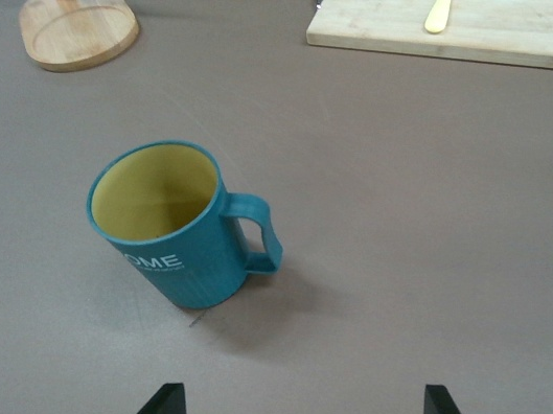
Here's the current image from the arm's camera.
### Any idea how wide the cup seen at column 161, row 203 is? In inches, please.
about 3.0in

